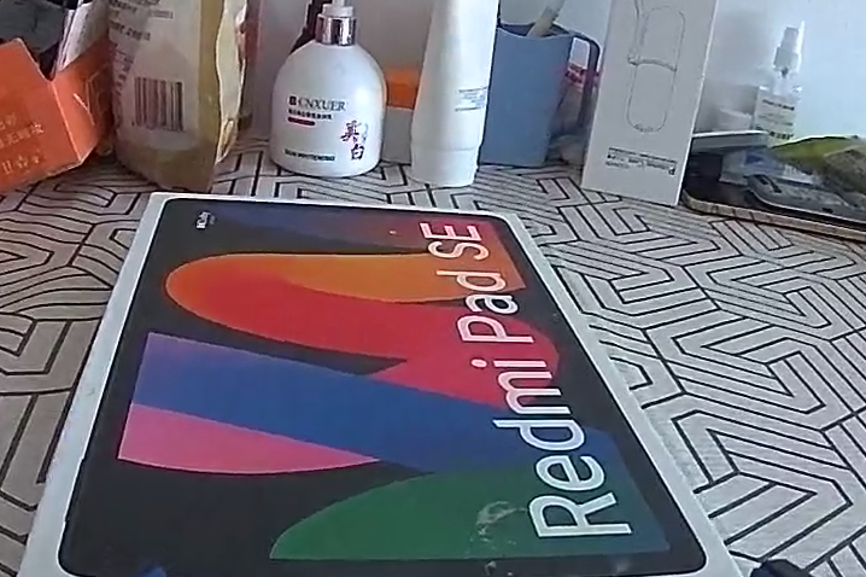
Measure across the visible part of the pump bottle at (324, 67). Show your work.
True size ≈ 6.4 cm
Edges: (283, 65), (381, 70)
Size in the image = √((381 - 283)² + (70 - 65)²) = 98 px
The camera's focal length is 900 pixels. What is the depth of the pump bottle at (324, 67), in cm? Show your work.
Depth = focal length × true size / size in the image = 900 × 6.4 / 98 = 58.8 cm
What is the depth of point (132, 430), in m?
0.238
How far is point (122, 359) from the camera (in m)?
0.269
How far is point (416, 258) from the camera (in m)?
0.368
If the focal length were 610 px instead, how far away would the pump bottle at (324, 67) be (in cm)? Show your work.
Depth = focal length × true size / size in the image = 610 × 6.4 / 98 = 39.8 cm
